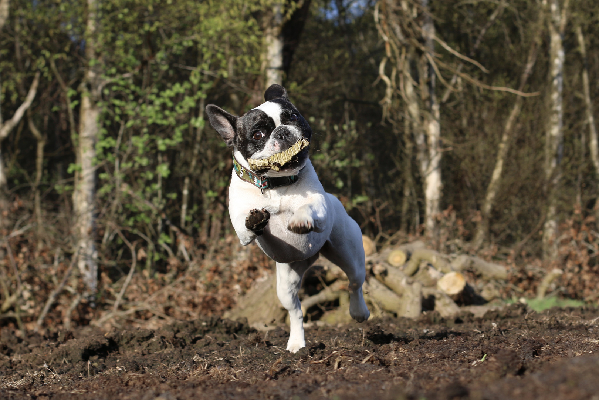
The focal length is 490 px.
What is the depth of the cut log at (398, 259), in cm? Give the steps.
Endpoints: (387, 258), (407, 258)
Physical span: about 31.8 cm
Span in pixels = 407 - 387 = 20 px
Distance from the camera = focal length * physical span / span in pixels = 490 * 31.8 / 20 = 779.1 cm
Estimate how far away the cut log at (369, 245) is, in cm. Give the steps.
Endpoints: (364, 234), (368, 256)
Physical span: about 36.9 cm
Span in pixels = sqrt((368 - 364)^2 + (256 - 234)^2) = 22 px
Distance from the camera = focal length * physical span / span in pixels = 490 * 36.9 / 22 = 821.9 cm
